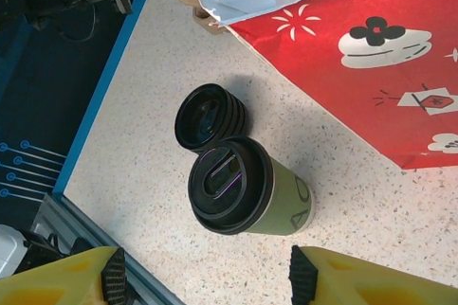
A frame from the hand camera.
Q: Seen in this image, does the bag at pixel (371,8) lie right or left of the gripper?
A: Right
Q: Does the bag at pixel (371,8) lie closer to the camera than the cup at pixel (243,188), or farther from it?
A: Closer
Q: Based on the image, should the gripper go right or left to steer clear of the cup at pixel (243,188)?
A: Left
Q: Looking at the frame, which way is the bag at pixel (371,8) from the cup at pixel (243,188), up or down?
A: Up
